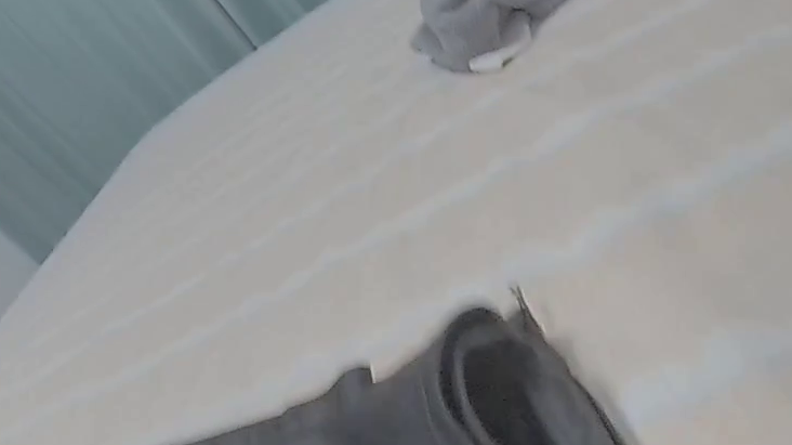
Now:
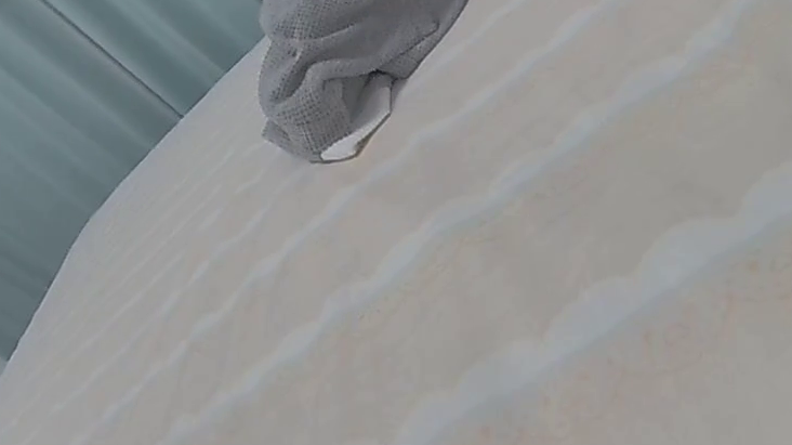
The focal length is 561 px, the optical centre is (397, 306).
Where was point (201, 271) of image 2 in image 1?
[332, 151]
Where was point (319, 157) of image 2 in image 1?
[465, 67]
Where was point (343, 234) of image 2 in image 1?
[500, 119]
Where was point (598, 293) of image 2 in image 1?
[733, 152]
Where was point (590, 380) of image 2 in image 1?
[731, 196]
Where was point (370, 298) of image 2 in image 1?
[536, 157]
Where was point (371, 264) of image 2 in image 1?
[533, 137]
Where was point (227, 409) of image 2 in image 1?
[389, 237]
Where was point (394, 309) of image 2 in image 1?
[561, 163]
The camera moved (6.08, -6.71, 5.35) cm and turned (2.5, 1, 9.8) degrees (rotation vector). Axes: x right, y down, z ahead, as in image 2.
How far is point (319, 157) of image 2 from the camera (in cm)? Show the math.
Same point in image 1: (465, 67)
Lens distortion: too large to triangulate
Depth ~ 32.9 cm
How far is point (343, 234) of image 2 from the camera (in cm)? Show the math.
Same point in image 1: (500, 119)
Lens distortion: small
With the camera's turn undone = (500, 119) rotated by (-2.5, -1, -9.8) degrees = (458, 133)
Shift in x = 458 - 343 = 115 px
Pixels from centre = 458 - 397 = 61 px
Depth = (focal length * move right - pixels from centre * move ahead) / shift = (561 * 6.08 - 61 * 5.35) / 115 = (3410.88 - 326.35) / 115 = 3084.53 / 115 = 26.8 cm
